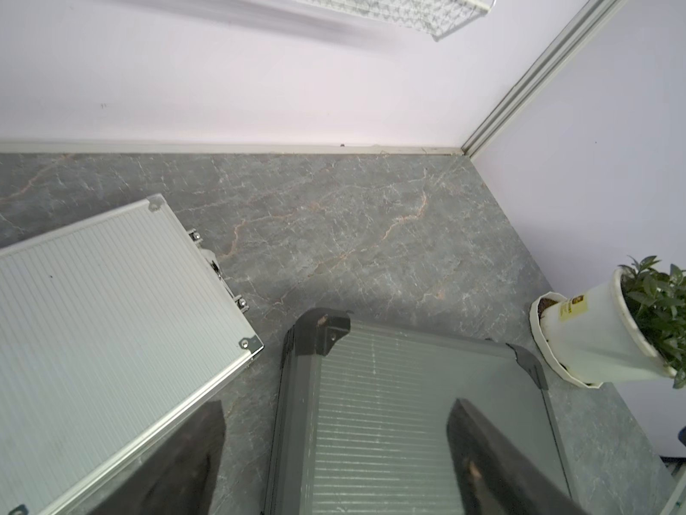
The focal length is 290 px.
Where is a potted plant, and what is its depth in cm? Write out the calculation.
Pixel: (642, 328)
Opposite edges: (632, 379), (638, 262)
Size in pixels = √((638 − 632)² + (379 − 262)²) = 117 px
True size ≈ 16.6 cm
Distance = focal length × true size / size in pixels = 290 × 16.6 / 117 = 41.1 cm
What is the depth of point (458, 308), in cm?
49.5
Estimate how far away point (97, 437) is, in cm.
22.1
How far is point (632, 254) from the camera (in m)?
0.542
